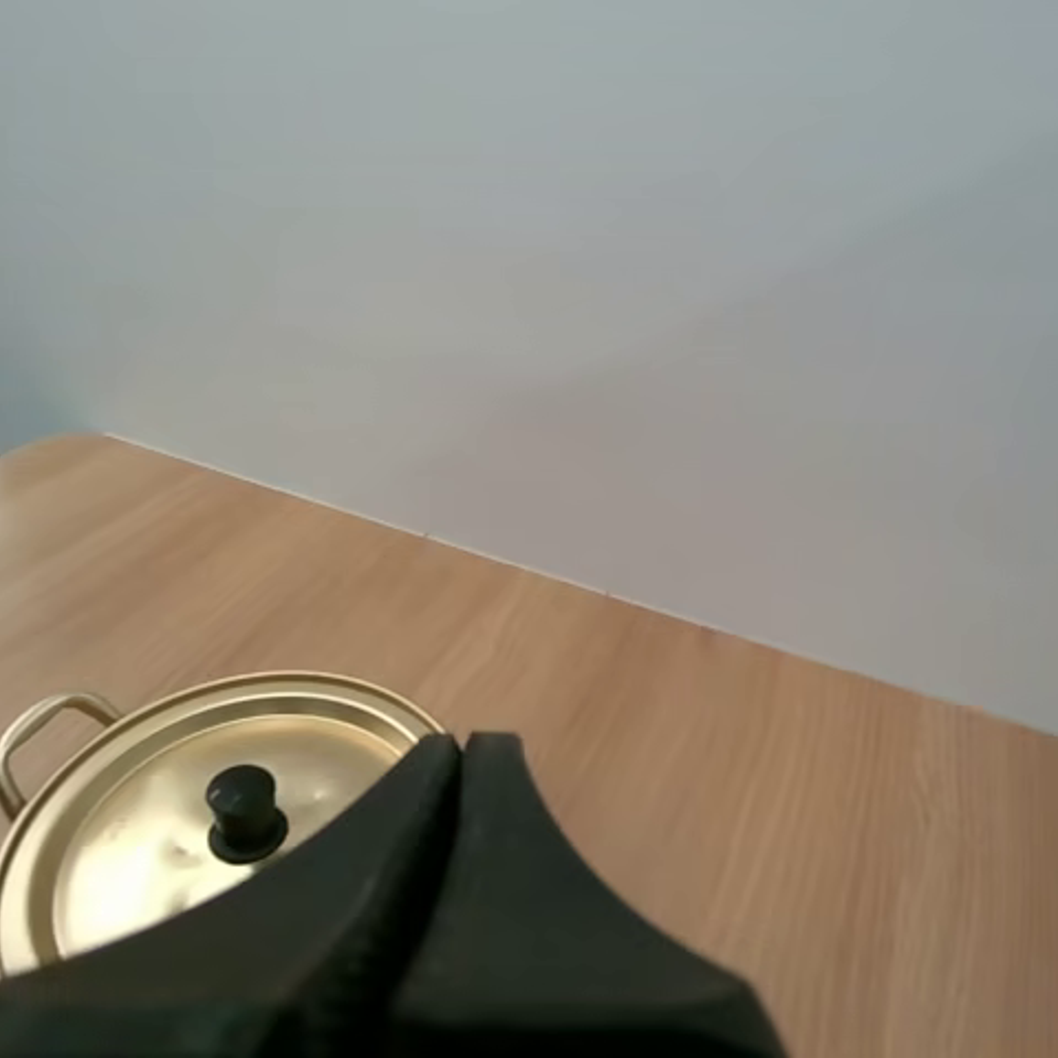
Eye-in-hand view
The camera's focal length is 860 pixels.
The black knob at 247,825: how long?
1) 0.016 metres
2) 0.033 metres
2
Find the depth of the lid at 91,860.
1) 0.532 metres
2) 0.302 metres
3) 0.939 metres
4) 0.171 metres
2
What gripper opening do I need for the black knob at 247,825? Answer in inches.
0.8 inches.
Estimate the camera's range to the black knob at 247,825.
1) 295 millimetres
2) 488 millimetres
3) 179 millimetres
1
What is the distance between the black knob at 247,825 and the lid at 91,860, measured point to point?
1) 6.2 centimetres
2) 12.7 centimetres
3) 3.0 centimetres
1
